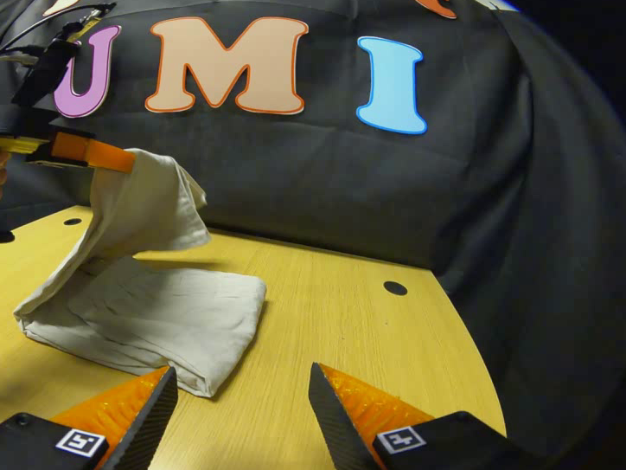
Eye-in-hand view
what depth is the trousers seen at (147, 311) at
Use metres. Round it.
approx. 0.31 metres
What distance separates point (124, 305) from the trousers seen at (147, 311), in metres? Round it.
approx. 0.04 metres
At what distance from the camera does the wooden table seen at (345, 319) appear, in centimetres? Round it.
approx. 43 centimetres
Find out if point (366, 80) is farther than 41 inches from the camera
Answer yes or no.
no
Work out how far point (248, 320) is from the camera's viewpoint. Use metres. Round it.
approx. 0.34 metres
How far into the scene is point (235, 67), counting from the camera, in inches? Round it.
approx. 18 inches
